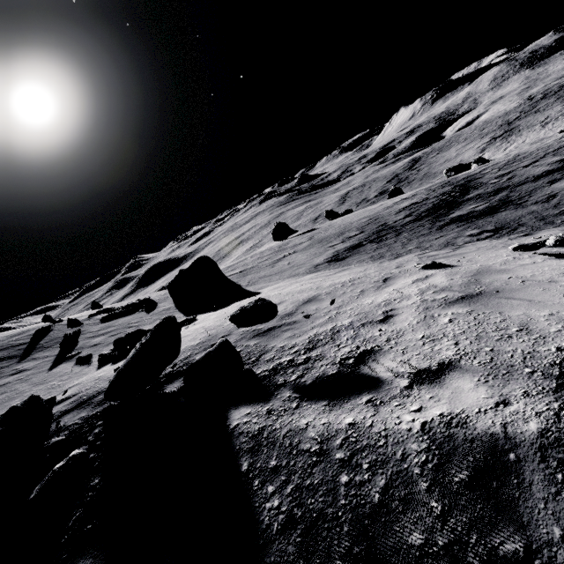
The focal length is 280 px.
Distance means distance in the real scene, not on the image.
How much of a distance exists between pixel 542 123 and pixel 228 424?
68567 mm

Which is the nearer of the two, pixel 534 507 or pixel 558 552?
pixel 558 552

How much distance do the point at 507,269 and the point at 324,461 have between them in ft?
19.2

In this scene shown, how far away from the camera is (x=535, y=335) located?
3412 mm

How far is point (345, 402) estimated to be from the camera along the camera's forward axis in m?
3.25

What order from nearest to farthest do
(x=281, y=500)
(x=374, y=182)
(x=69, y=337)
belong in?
(x=281, y=500) < (x=69, y=337) < (x=374, y=182)

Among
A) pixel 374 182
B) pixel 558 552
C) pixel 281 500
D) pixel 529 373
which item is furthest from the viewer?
pixel 374 182

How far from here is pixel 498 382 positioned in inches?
109

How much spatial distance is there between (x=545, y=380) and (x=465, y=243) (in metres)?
9.55

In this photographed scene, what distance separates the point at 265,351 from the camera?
5730mm

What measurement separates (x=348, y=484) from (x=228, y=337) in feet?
17.1

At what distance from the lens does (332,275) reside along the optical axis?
11000mm

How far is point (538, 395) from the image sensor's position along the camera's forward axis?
246cm

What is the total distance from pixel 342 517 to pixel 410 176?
232 ft

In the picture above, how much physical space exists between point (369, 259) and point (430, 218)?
5746 mm

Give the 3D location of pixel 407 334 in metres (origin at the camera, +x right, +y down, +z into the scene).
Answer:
(1.93, 0.81, 4.34)

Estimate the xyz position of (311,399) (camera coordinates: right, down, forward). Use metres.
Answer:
(0.37, 1.47, 3.53)

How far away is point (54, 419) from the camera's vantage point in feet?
19.6

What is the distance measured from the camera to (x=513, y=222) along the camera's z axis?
1117 centimetres

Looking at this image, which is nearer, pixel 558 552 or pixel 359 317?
pixel 558 552

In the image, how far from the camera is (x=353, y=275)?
9570 mm

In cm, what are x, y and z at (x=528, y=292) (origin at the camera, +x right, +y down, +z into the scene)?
(407, 17, 466)

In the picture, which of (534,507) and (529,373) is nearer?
(534,507)
